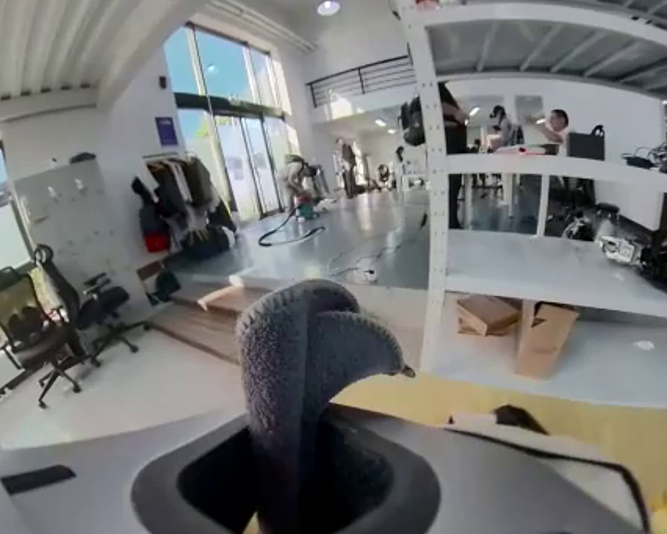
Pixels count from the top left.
Depth reading at the spot at x=229, y=152? Roughly is fine. Spell it out.

Four hundred thirteen centimetres

Depth reading at the spot at x=226, y=141? Roughly is fine. Spell it out.

Four hundred five centimetres

Depth reading at the spot at x=335, y=113? Roughly is fine. Spell it out.

Five hundred sixty-seven centimetres

Depth reading at the spot at x=398, y=240? Roughly is fine. Spell it out.

Two hundred thirty-eight centimetres

Depth reading at the spot at x=160, y=252? Roughly is fine. Spell it out.

Two hundred sixty-three centimetres

Depth reading at the spot at x=320, y=312? Roughly is fine. Spell it out.

Eight centimetres

